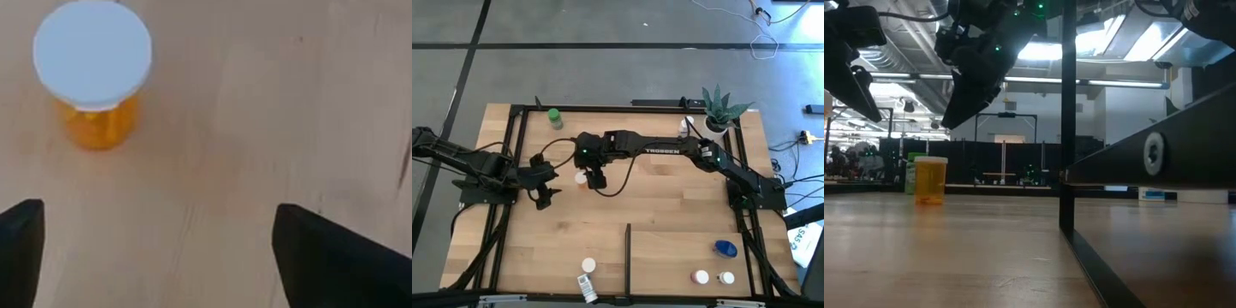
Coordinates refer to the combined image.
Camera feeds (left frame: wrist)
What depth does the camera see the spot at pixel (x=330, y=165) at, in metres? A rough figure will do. About 0.25 m from the camera.
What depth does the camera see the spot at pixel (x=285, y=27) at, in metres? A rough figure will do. About 0.27 m from the camera.
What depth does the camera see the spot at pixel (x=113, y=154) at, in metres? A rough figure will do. About 0.23 m from the camera.
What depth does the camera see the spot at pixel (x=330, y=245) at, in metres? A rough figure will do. About 0.09 m from the camera.
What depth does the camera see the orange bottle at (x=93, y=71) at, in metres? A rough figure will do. About 0.18 m from the camera.
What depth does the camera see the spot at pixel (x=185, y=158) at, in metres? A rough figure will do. About 0.24 m from the camera.
